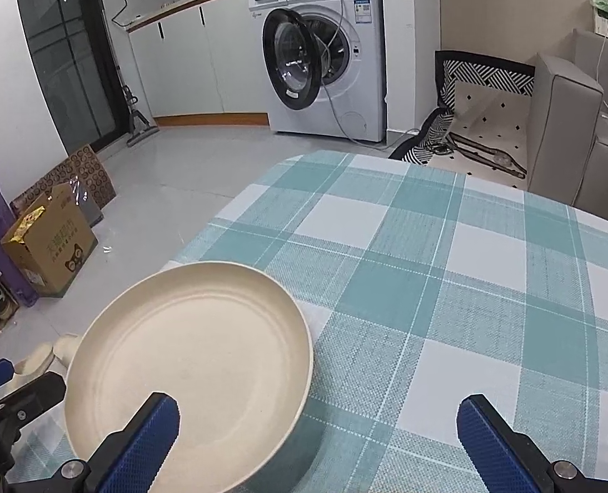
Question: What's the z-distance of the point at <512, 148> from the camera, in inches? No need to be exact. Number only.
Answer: 56

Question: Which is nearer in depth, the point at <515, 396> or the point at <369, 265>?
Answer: point at <515, 396>

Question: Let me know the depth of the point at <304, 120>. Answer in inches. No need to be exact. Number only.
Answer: 63

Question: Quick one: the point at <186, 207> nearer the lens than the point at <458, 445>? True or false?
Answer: false

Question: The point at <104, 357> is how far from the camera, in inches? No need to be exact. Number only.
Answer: 9

